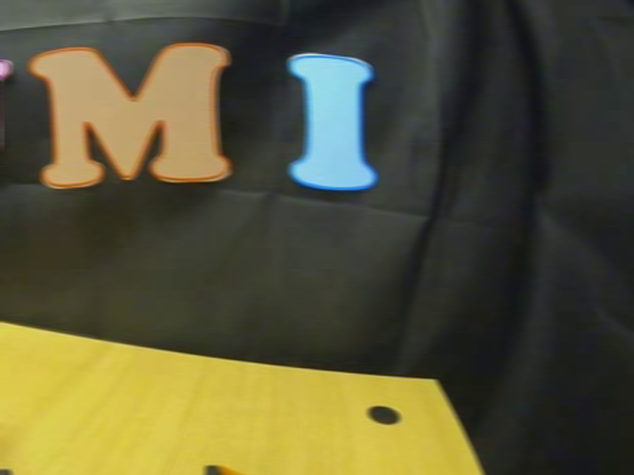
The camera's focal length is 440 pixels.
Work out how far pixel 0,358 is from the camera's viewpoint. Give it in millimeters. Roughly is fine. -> around 516 millimetres
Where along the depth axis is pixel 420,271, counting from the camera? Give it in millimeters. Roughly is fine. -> around 795 millimetres
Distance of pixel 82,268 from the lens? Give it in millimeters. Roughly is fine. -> around 679 millimetres
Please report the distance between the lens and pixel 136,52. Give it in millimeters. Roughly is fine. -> around 656 millimetres
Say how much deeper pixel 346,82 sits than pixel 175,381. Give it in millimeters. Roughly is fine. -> around 162 millimetres
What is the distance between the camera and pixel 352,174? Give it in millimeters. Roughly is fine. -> around 753 millimetres
